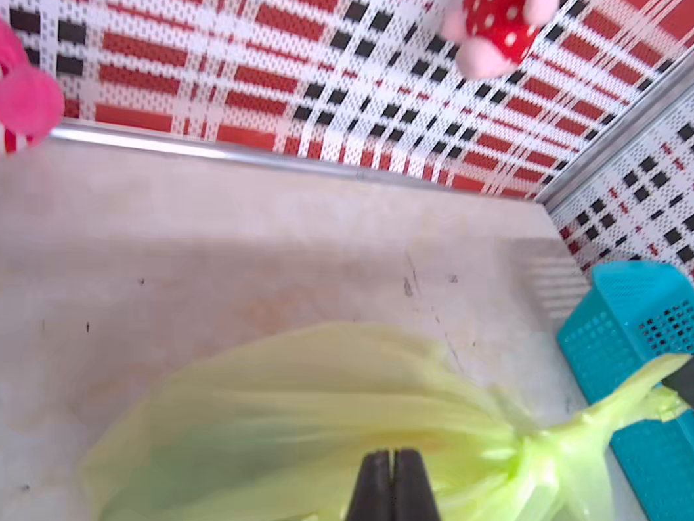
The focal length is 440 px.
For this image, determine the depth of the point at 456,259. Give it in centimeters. 57.0 centimeters
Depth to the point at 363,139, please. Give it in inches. 23.3 inches
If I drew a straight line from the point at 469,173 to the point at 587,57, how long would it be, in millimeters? 226 millimeters
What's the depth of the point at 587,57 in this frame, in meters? 0.551 meters
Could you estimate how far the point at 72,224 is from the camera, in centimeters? 36.9 centimeters
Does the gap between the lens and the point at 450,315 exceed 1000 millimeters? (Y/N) N
